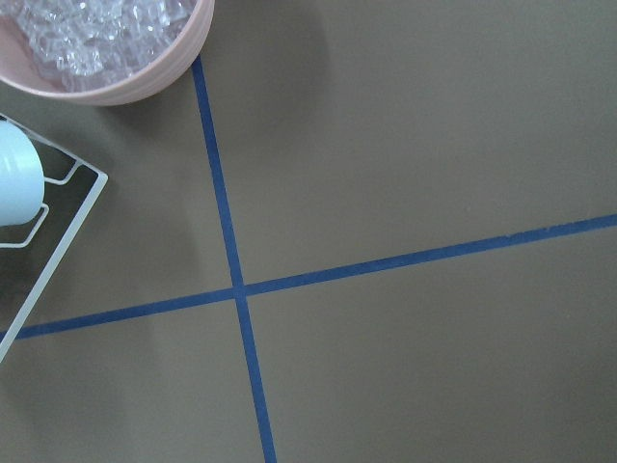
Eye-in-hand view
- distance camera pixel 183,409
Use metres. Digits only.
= 0.388
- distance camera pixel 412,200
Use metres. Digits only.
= 0.386
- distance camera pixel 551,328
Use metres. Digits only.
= 0.373
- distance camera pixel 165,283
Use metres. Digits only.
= 0.395
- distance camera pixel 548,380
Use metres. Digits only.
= 0.371
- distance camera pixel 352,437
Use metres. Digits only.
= 0.378
